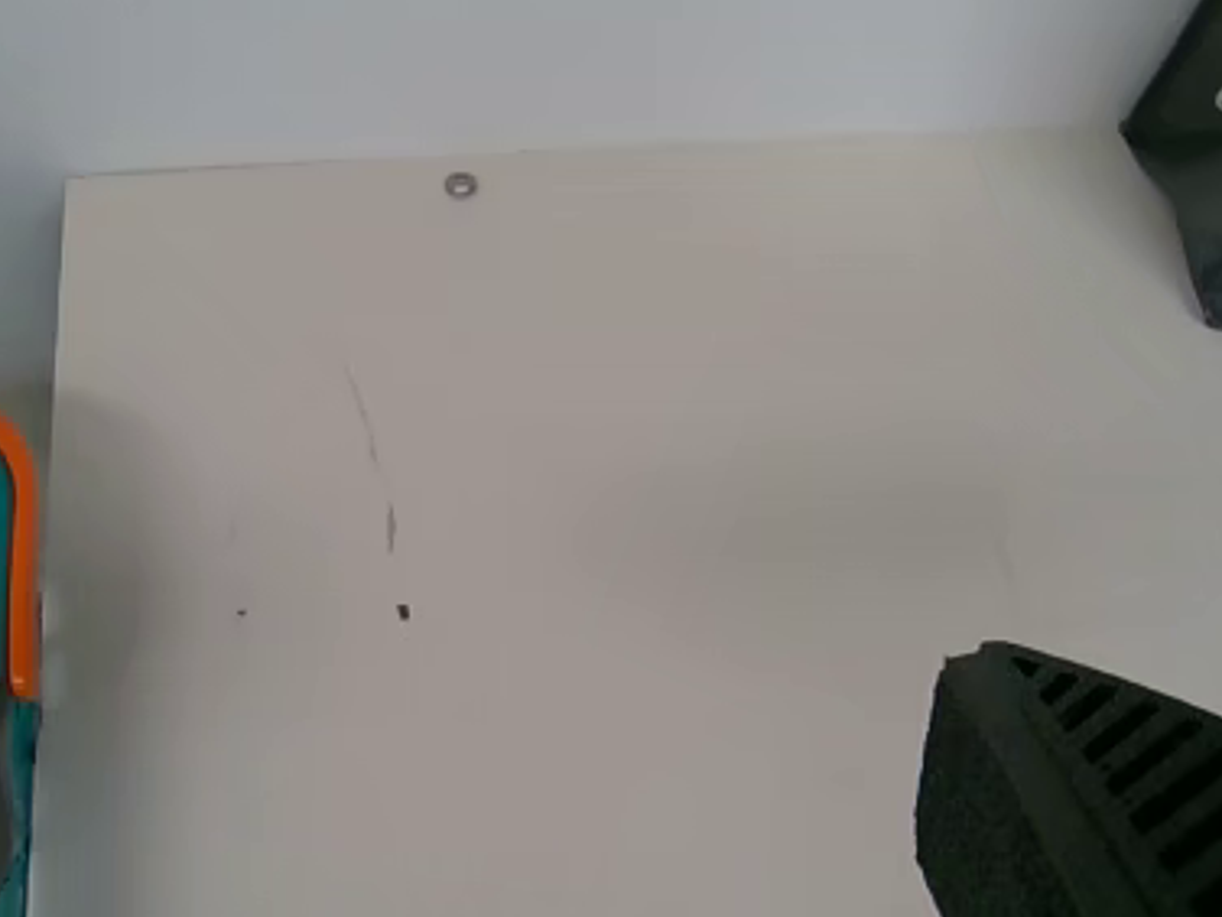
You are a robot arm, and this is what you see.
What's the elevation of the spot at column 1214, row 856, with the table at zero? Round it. about 0.34 m
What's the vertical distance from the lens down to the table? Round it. about 0.42 m
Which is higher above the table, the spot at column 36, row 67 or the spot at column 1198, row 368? the spot at column 36, row 67
